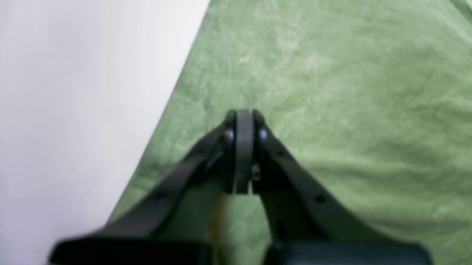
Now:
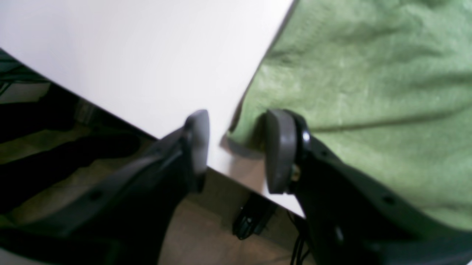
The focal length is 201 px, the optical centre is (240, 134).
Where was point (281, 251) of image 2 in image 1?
out of view
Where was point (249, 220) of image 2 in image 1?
out of view
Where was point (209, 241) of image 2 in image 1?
out of view
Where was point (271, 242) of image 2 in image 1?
out of view
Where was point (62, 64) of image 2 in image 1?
out of view
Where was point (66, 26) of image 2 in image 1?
out of view
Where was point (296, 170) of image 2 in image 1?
on the gripper
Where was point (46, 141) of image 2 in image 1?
out of view
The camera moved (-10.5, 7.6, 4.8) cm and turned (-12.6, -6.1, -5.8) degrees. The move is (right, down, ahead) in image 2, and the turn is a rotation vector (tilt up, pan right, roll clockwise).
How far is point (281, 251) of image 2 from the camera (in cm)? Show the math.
Match in image 1: out of view, so can't triangulate
Depth ≈ 102.5 cm
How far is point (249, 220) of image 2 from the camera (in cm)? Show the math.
Match in image 1: out of view, so can't triangulate
Depth ≈ 93.2 cm
